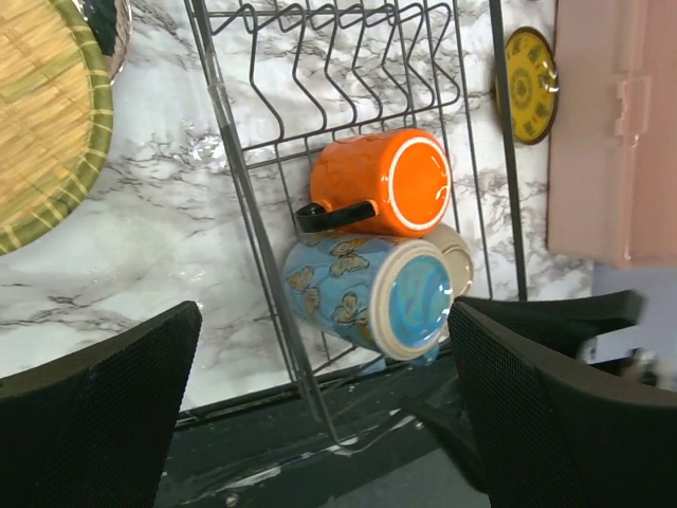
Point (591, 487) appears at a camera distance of 68 mm.
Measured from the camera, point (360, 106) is 407 mm away.
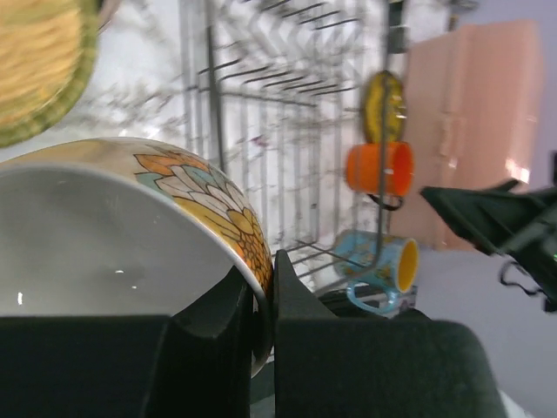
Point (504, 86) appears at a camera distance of 574 mm.
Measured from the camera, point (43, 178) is 121 mm away.
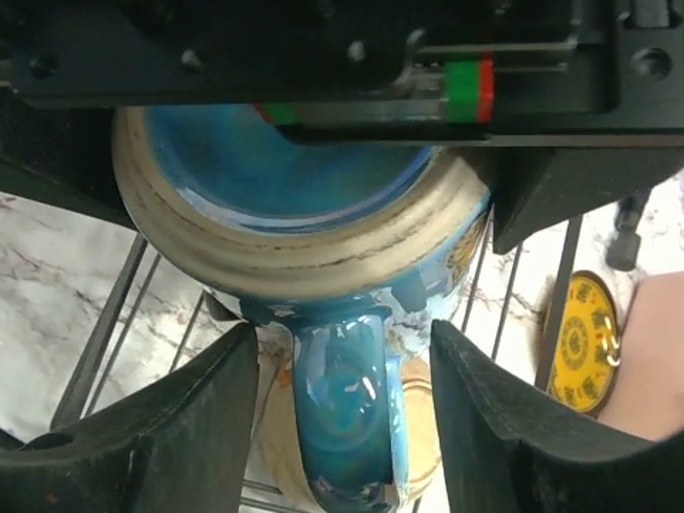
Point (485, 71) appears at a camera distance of 64 mm.
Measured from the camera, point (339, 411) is 113 mm away.
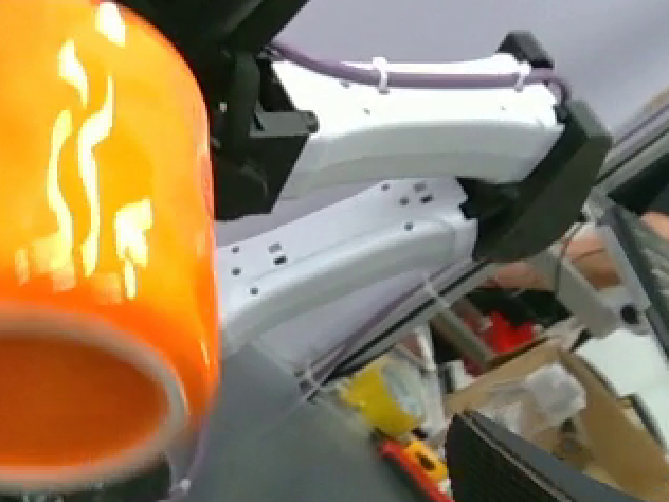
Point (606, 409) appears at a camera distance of 1228 mm.
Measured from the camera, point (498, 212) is 540 mm away.
